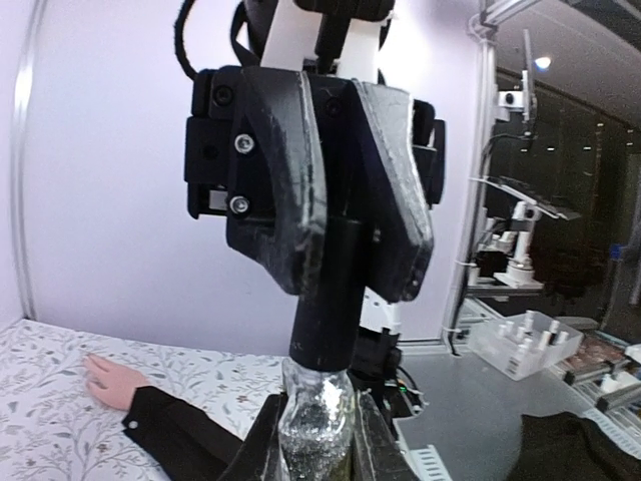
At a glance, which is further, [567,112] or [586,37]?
[567,112]

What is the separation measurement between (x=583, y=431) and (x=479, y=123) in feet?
2.022

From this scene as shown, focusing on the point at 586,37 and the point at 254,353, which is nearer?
the point at 254,353

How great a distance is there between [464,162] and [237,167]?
2.207ft

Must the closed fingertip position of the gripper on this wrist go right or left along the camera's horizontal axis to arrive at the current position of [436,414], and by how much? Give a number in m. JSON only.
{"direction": "right", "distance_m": 0.195}

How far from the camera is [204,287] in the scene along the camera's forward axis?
672mm

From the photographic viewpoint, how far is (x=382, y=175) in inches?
2.81

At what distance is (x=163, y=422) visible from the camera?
36.3 cm

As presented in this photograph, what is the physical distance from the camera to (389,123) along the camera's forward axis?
0.283 ft

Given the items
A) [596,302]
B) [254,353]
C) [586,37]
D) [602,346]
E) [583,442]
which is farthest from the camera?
[596,302]

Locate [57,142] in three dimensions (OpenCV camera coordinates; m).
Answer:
(-0.562, -0.202, 0.573)

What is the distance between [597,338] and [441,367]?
1.066 metres

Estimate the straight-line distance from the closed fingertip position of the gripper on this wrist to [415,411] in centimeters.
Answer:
49.1

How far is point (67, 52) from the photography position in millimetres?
534

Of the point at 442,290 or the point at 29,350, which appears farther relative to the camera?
the point at 442,290

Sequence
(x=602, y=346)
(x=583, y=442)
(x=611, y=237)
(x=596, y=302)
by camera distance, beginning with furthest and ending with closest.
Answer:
(x=611, y=237), (x=596, y=302), (x=602, y=346), (x=583, y=442)

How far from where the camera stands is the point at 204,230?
649 millimetres

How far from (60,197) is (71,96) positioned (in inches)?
8.70

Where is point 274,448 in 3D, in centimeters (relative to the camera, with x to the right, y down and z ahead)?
(-0.9, 4.6, 6.3)

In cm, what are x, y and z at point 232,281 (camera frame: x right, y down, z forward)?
(-17.1, 9.1, 67.6)

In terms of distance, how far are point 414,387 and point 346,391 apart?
1.823ft

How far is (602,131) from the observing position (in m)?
3.101

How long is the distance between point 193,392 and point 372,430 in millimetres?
520

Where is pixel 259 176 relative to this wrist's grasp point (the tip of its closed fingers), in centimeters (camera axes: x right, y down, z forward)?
(-2.0, -7.2, 2.0)

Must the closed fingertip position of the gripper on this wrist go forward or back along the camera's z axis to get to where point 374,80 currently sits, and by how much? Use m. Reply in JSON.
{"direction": "forward", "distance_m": 0.045}

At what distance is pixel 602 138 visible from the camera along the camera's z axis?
3118 millimetres

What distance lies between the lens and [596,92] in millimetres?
2828
